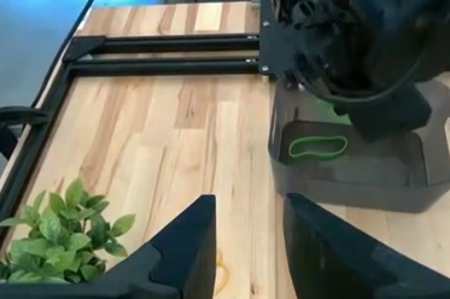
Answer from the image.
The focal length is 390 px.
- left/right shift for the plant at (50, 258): 0.13 metres to the left
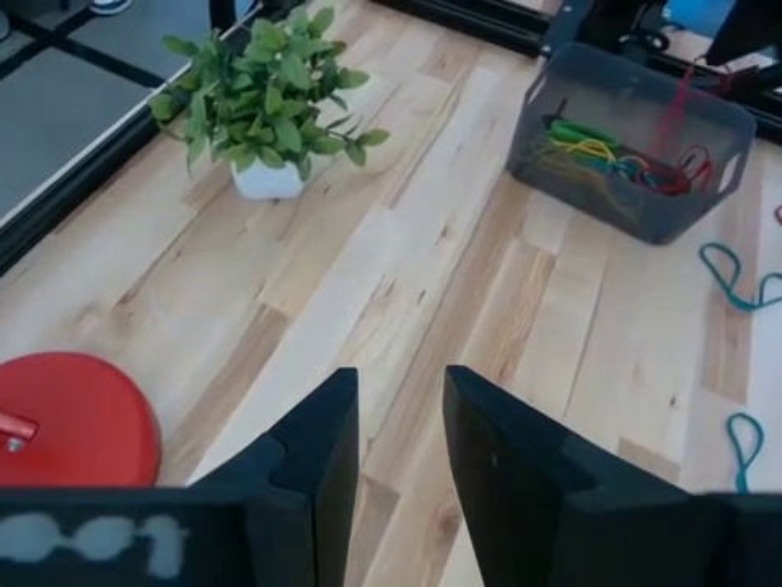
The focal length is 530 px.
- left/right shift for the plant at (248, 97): 0.09 metres to the left
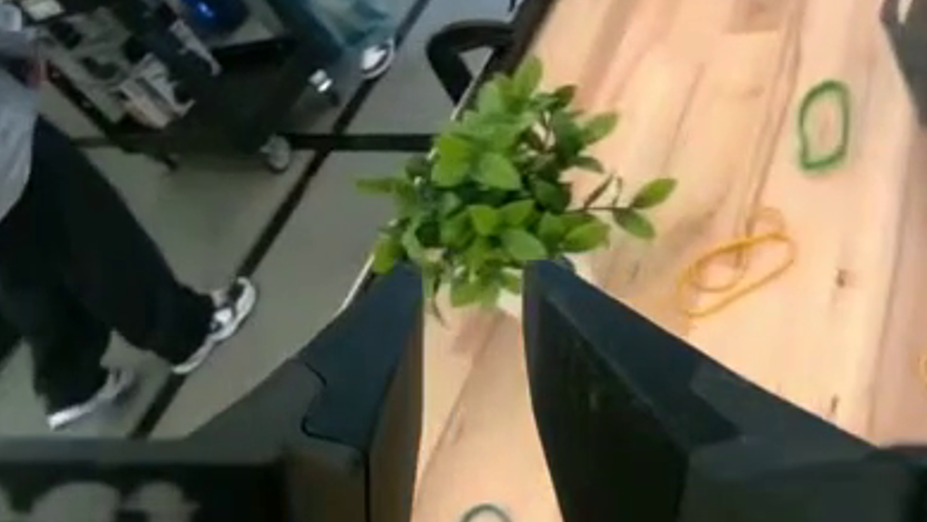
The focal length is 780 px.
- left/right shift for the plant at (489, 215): 0.03 metres to the right
